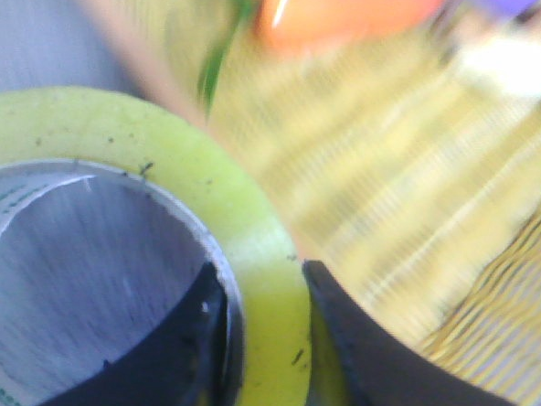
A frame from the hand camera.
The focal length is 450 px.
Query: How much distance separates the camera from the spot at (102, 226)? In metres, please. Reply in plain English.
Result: Measured from the camera, the spot at (102, 226) is 0.144 metres away.
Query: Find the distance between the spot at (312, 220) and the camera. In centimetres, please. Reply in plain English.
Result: In camera coordinates, the spot at (312, 220) has a depth of 25.3 centimetres.
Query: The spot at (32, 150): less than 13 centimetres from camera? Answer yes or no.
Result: yes
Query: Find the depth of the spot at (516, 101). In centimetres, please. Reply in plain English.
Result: The spot at (516, 101) sits 31.7 centimetres from the camera.
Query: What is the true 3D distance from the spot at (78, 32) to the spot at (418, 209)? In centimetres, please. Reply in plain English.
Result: The Euclidean distance from the spot at (78, 32) to the spot at (418, 209) measures 22.2 centimetres.
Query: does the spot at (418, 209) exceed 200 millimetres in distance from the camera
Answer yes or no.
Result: yes
